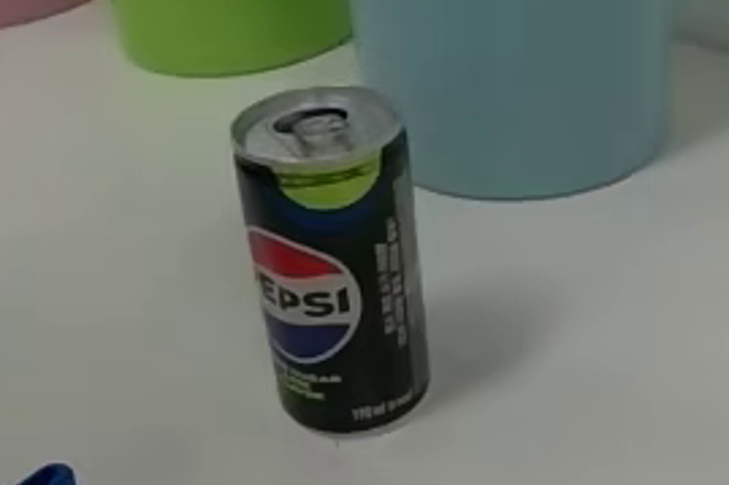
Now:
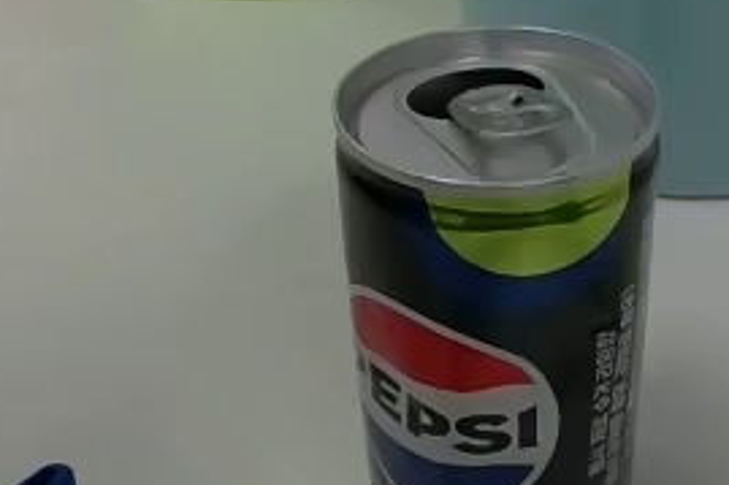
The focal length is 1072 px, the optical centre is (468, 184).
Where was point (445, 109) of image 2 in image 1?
[291, 128]
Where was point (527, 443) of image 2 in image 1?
[343, 309]
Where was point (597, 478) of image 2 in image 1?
[391, 336]
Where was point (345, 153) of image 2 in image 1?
[236, 154]
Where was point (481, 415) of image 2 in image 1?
[315, 292]
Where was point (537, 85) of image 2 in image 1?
[343, 114]
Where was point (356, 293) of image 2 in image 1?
[248, 232]
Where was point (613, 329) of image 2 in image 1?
[384, 242]
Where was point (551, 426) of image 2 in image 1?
[356, 300]
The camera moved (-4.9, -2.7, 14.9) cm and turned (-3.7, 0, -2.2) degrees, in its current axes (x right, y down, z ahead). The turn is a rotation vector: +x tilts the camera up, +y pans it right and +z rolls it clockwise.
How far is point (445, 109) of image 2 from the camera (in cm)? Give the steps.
In image 1: (291, 128)
Lens distortion: small
Corrected for the turn = (291, 128) rotated by (3.7, 0, 2.2) degrees = (294, 51)
Shift in x = 294 - 445 = -151 px
Pixels from centre = 294 - 468 = -174 px
Depth = (focal length · move right - pixels from centre · move ahead) / shift = (1072 · (-4.9) - (-174) · 14.9) / (-151) = (-5252.8 - (-2592.6)) / (-151) = -2660.2 / (-151) = 17.6 cm
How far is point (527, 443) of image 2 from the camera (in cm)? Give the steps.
In image 1: (343, 309)
Lens distortion: small
Corrected for the turn = (343, 309) rotated by (3.7, 0, 2.2) degrees = (340, 234)
Shift in y = 234 - 443 = -209 px
Pixels from centre = 234 - 184 = 50 px
Depth = (focal length · move down - pixels from centre · move ahead) / shift = (1072 · (-2.7) - 50 · 14.9) / (-209) = (-2894.4 - 745) / (-209) = -3639.4 / (-209) = 17.4 cm
